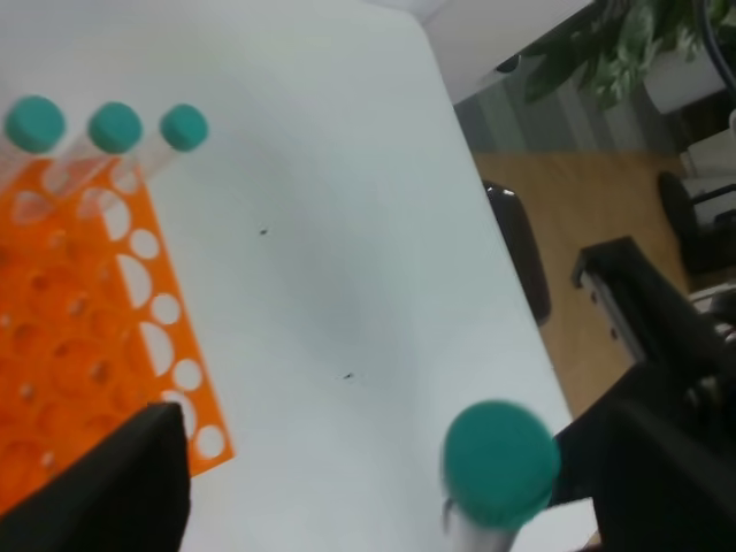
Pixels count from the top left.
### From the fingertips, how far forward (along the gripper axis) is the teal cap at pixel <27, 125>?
140 millimetres

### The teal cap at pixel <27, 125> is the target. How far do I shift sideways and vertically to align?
121 millimetres to the left, then 30 millimetres up

